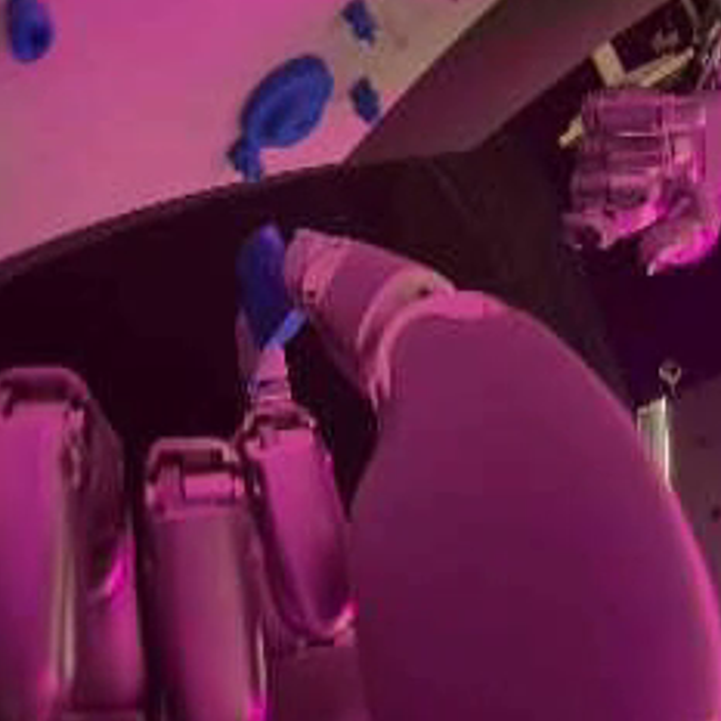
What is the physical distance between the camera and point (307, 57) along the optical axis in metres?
0.217

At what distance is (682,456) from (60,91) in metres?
2.641

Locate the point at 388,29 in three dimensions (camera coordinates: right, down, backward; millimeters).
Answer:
(17, -170, -237)

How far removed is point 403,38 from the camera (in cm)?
25.8

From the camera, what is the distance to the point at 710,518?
1.488 metres

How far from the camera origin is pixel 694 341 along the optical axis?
84.01 inches

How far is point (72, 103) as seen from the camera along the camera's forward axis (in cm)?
13.2

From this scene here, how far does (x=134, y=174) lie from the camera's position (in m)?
0.209

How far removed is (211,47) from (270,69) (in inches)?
1.98

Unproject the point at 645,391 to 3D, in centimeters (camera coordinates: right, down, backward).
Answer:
(188.9, 13.9, -238.3)

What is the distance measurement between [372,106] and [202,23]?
16.0cm

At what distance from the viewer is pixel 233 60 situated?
0.182 meters

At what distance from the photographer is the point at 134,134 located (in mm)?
180

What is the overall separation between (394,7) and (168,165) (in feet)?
0.502

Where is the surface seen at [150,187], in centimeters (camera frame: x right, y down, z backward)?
(-12.8, -8.6, -23.0)

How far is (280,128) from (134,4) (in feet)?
0.424

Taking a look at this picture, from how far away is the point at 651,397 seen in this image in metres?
2.366
